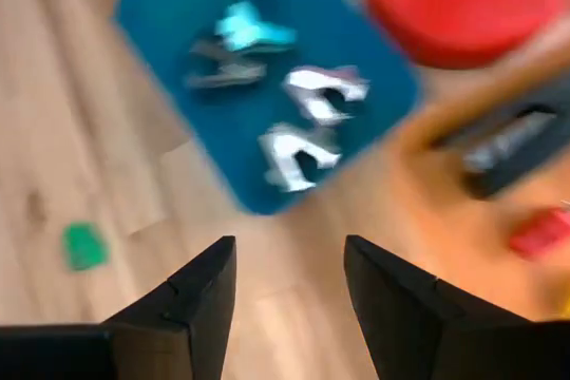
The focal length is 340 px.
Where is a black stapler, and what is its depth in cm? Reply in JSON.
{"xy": [525, 132], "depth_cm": 21.1}
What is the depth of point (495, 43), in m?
0.227
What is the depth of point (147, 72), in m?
0.299
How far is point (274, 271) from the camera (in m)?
0.260
